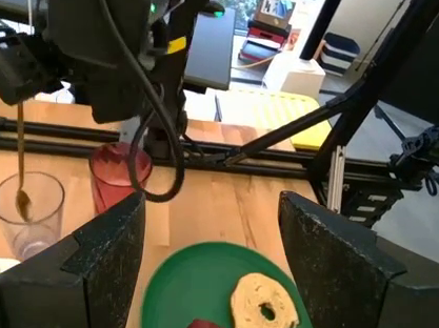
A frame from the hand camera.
Input: I need to center on the pink cup at pixel (115, 176). Shift left or right?
Output: Left.
Input: Tool tip moves 0.5 metres along its heading. Still short of the pink cup at pixel (115, 176) afterwards? Write 1 for yes and 0 for no.
Output: 0
